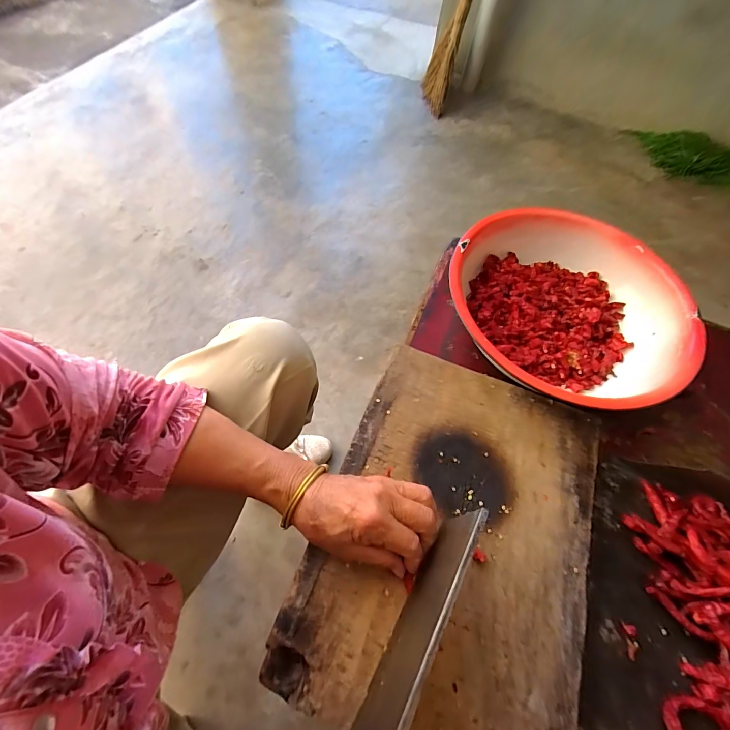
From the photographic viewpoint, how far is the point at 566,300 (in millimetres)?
503

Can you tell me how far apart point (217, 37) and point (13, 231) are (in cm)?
110.9

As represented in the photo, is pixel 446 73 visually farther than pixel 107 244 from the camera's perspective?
Yes

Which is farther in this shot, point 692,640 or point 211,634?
point 211,634

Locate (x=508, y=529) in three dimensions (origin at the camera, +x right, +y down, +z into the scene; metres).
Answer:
(0.135, 0.156, 0.353)

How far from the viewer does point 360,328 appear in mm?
984

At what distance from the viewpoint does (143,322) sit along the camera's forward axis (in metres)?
0.947

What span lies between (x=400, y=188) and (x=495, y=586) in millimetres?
1161

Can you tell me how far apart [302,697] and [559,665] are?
20.9 centimetres

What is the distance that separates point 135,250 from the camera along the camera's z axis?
1060mm

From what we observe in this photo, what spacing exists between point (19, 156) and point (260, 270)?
1043 millimetres

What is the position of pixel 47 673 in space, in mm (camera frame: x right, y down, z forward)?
(-156, 152, 184)

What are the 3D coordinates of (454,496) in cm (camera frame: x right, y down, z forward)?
(8.8, 12.9, 36.8)

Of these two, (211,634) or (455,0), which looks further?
(455,0)

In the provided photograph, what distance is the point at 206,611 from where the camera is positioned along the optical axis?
0.664m

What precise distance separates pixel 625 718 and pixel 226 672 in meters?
0.595

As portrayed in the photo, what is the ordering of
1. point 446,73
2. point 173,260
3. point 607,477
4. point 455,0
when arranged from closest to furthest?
point 607,477, point 173,260, point 455,0, point 446,73

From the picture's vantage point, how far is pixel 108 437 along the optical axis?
300mm

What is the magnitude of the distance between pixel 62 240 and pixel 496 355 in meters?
1.267

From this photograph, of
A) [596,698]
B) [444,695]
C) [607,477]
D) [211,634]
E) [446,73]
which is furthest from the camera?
[446,73]

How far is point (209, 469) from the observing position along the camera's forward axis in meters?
0.319

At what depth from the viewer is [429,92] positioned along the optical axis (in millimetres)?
1432

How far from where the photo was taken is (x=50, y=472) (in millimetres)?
256
